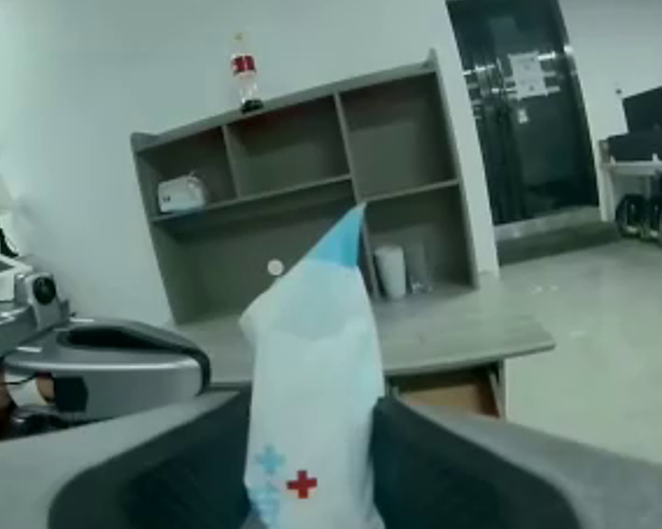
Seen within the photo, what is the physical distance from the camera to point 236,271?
1083 millimetres

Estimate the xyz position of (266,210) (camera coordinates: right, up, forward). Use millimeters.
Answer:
(-190, 157, 1018)

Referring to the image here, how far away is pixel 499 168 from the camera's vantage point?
10.650ft

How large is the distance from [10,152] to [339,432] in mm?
1808

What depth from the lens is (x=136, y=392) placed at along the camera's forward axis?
160 millimetres

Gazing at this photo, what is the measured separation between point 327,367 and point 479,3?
13.541 ft

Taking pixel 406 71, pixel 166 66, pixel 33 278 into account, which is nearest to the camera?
pixel 33 278

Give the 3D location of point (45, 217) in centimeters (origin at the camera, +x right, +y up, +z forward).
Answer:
(-115.3, 16.1, 117.1)

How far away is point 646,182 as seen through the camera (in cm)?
280.6

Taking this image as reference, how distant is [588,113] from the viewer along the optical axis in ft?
9.613

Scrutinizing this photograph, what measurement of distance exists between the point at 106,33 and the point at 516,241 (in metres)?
3.524

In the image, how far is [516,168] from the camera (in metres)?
3.219

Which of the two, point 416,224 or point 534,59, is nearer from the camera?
point 416,224

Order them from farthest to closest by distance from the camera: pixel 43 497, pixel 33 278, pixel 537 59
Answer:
pixel 537 59
pixel 33 278
pixel 43 497

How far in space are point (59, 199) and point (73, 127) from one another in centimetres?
28.8

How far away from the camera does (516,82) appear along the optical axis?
3.017 m

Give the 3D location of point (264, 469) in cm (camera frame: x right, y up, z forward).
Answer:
(-1.9, -6.0, 9.6)

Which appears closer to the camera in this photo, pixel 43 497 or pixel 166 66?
pixel 43 497

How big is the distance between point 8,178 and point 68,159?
43.3 centimetres

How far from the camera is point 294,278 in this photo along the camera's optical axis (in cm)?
9.6

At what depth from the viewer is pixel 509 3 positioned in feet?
9.164

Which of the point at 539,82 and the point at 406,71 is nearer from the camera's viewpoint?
the point at 406,71

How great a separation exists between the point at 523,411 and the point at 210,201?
1446mm
